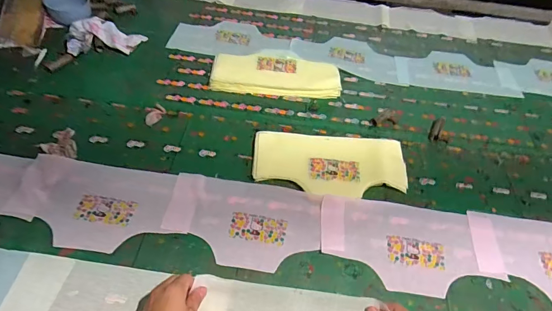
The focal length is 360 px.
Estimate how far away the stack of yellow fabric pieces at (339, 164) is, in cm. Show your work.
Edge pixels: (252, 160), (406, 171)
Actual span ~ 31.7 cm
Apparent span = sqrt((406 - 252)**2 + (171 - 160)**2) = 154 px
Depth = focal length * actual span / apparent span = 360 * 31.7 / 154 = 74.1 cm
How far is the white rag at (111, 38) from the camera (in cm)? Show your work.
Edge pixels: (66, 40), (148, 37)
Actual span ~ 21.2 cm
Apparent span = sqrt((148 - 66)**2 + (40 - 37)**2) = 82 px
Depth = focal length * actual span / apparent span = 360 * 21.2 / 82 = 93.1 cm
